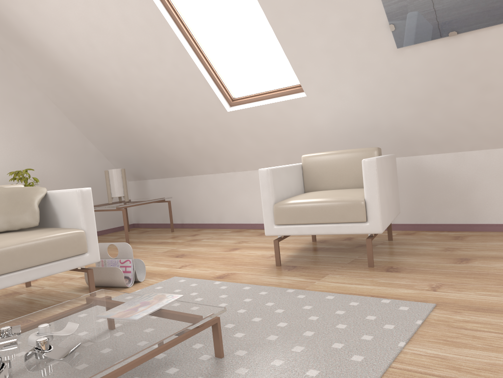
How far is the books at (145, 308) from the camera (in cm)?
164.6
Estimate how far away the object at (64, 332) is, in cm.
140.6
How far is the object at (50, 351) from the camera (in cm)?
125.8
